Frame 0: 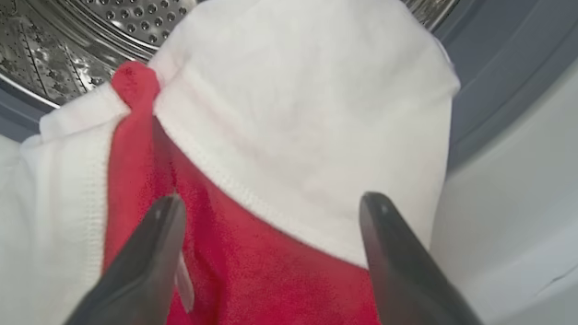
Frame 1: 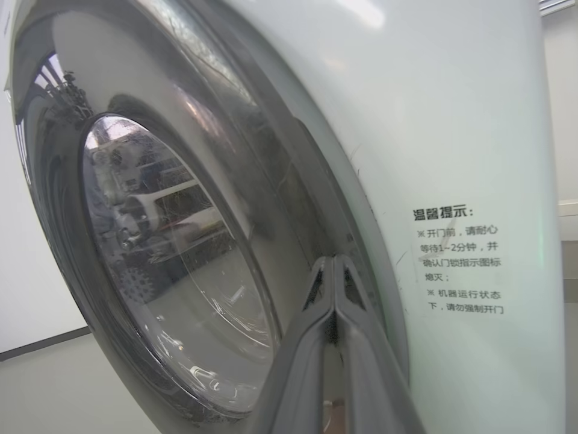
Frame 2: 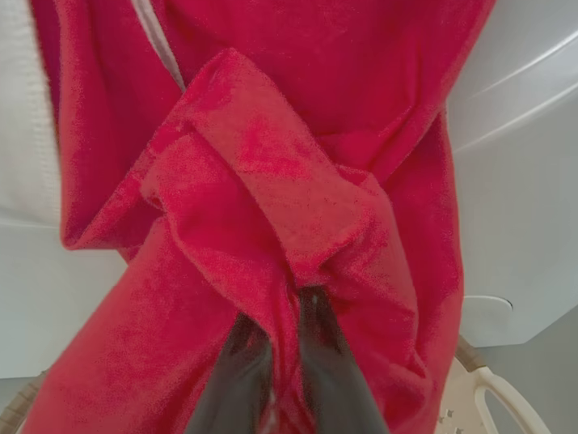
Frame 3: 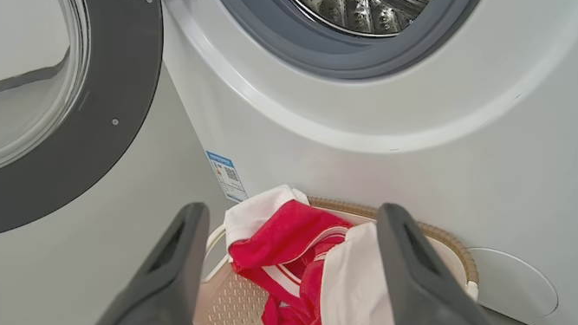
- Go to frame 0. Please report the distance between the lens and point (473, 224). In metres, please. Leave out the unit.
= 0.205
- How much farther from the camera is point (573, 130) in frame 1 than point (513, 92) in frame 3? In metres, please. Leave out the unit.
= 0.352
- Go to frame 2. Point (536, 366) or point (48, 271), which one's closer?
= point (48, 271)
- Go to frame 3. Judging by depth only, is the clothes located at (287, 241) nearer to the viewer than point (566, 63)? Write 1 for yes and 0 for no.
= 0
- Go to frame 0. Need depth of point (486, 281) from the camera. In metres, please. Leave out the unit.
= 0.216
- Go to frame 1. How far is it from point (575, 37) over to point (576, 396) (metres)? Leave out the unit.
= 0.806
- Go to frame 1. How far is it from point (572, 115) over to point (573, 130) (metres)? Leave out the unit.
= 0.036
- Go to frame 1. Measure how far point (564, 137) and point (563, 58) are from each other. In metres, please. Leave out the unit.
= 0.198
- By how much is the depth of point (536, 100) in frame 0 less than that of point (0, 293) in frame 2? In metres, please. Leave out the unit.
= 0.043
